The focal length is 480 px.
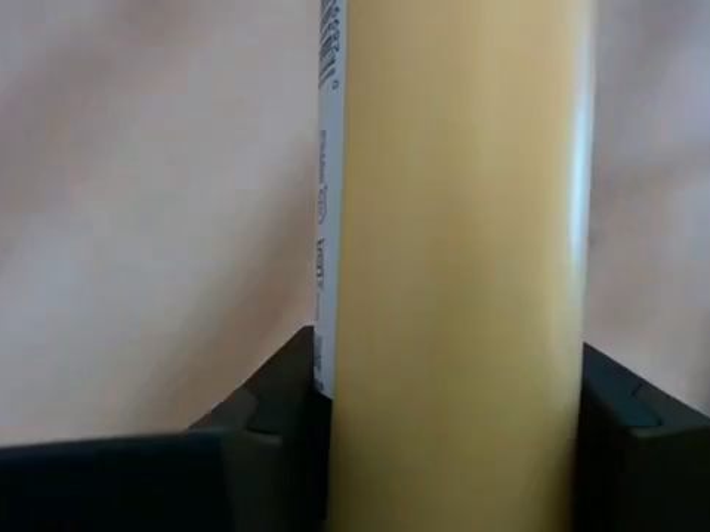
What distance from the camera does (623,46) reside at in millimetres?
293

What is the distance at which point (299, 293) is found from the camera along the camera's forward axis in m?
0.20

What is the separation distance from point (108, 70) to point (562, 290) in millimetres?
180

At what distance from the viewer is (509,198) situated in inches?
2.67

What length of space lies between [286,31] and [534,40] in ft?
0.54

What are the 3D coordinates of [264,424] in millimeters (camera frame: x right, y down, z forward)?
(-12, 21, 62)

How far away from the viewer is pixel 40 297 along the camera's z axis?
16.3 centimetres

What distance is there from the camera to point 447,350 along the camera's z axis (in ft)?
0.22

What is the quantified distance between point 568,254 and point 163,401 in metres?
0.15

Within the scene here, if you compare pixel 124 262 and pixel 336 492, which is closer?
pixel 336 492

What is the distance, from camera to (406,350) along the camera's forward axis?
0.07 m

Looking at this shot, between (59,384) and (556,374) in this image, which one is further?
(59,384)

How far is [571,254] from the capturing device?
2.84 inches

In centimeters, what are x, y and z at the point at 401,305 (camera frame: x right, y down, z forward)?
(0.7, 0.6, 6.9)

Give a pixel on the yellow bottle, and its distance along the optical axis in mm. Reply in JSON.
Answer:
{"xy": [451, 266], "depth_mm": 67}

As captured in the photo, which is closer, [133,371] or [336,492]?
[336,492]

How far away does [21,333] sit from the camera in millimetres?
159

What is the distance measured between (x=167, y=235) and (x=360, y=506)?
5.41 inches
